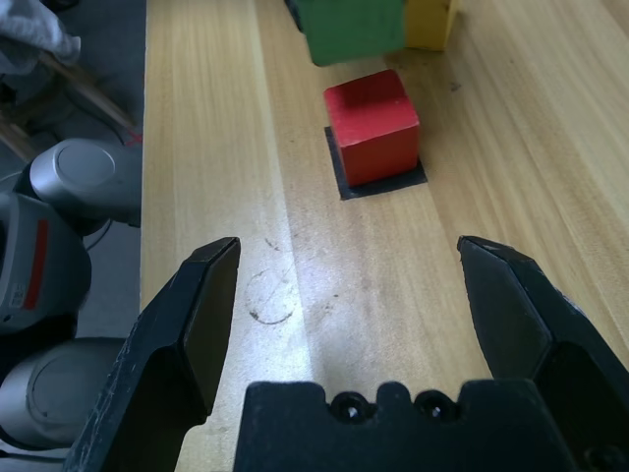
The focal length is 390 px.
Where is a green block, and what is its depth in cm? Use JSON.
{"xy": [346, 29], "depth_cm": 15.5}
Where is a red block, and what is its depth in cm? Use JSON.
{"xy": [374, 122], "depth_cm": 18.8}
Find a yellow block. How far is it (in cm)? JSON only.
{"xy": [428, 17], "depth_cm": 22.7}
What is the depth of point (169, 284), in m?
0.093
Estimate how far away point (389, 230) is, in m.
0.205
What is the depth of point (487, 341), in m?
0.103
